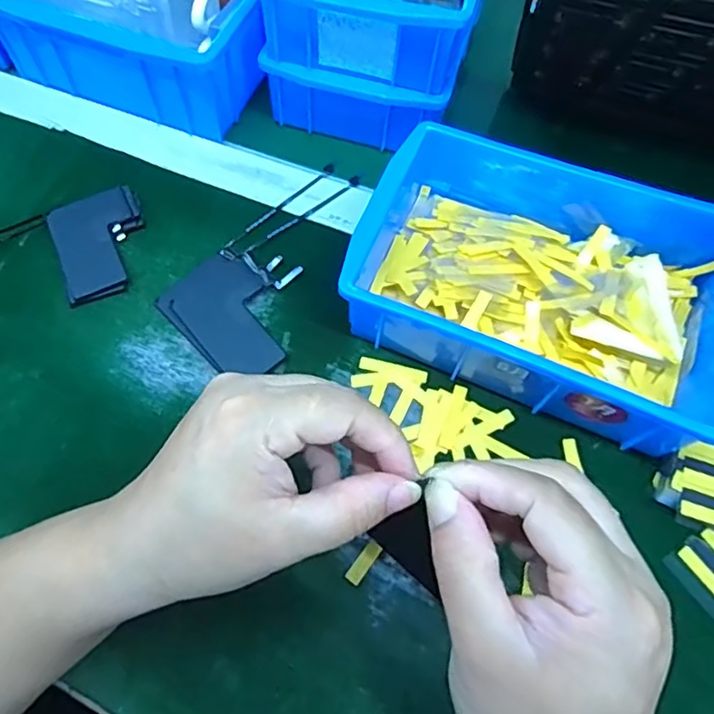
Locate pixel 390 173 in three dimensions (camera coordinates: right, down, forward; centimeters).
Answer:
(1.9, -10.9, 34.4)

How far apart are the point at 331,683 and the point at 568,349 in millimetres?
212

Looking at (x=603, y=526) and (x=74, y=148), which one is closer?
(x=603, y=526)

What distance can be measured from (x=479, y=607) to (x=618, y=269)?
0.247 m

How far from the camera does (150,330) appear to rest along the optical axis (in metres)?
0.362

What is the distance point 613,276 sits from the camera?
37.3 centimetres

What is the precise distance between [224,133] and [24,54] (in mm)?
181

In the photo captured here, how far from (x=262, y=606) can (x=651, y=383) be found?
9.52 inches

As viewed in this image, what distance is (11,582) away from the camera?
0.218 meters

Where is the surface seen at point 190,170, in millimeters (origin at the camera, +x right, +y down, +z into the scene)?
(-124, -138, 417)

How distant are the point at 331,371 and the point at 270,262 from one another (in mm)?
83

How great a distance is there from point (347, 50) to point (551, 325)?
0.212m

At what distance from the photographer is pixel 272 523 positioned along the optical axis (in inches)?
8.03

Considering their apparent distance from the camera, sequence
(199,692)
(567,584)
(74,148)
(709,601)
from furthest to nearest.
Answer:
(74,148)
(709,601)
(199,692)
(567,584)

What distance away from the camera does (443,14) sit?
326mm

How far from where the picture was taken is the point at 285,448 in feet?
0.677

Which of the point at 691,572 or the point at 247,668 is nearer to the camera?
the point at 247,668

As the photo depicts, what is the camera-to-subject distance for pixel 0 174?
1.319 feet

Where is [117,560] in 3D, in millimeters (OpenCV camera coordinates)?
(-84, 70, 207)

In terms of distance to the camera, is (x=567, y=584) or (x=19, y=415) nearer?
(x=567, y=584)

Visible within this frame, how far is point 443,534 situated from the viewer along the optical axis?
0.709ft

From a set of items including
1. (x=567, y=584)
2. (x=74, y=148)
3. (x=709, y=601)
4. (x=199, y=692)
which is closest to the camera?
(x=567, y=584)

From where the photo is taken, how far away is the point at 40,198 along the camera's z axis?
0.394 metres
